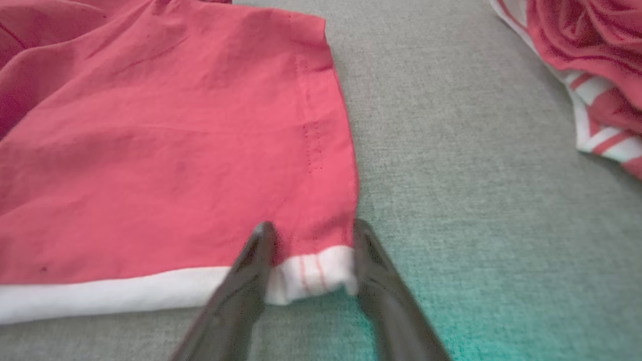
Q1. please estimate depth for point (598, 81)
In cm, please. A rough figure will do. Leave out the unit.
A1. 12

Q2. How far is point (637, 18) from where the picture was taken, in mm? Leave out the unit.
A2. 109

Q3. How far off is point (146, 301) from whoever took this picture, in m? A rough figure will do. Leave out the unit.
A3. 0.10

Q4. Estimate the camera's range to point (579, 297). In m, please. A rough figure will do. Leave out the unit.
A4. 0.09

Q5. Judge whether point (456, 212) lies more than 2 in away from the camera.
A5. Yes

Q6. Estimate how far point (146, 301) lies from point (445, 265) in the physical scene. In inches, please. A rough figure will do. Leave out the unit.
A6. 4

